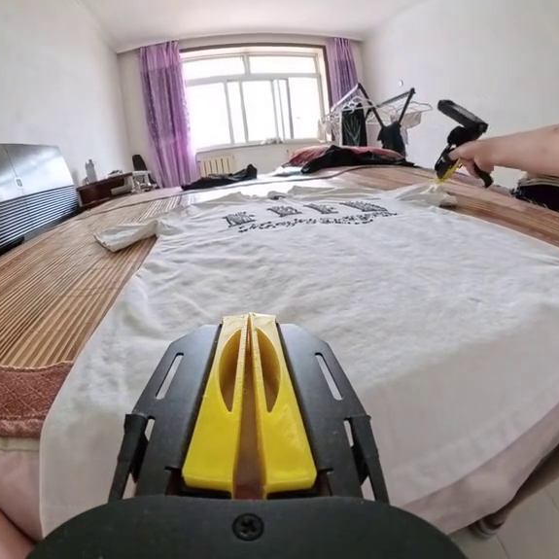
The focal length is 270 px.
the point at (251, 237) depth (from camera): 61 centimeters
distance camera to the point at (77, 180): 300 centimeters
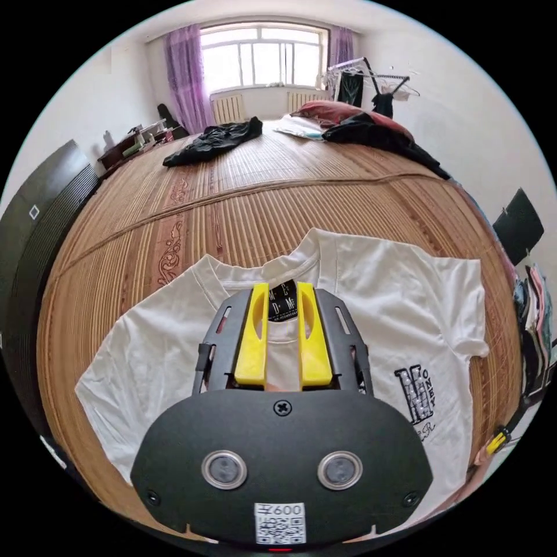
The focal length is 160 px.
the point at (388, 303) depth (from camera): 34 centimeters
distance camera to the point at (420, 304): 34 centimeters
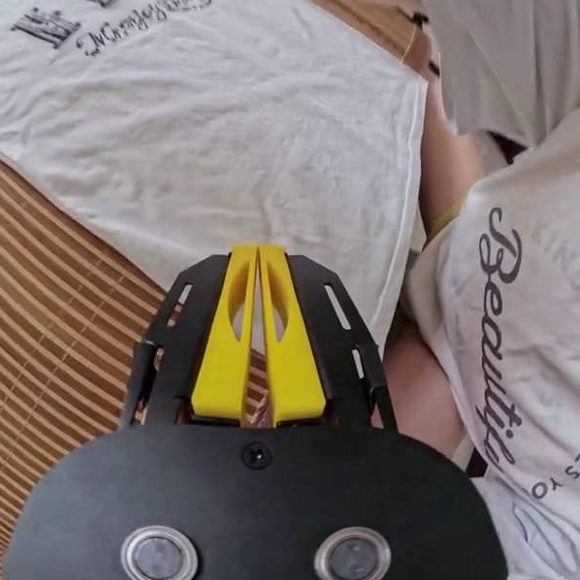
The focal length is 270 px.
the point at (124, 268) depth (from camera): 26 centimeters
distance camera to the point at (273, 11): 47 centimeters
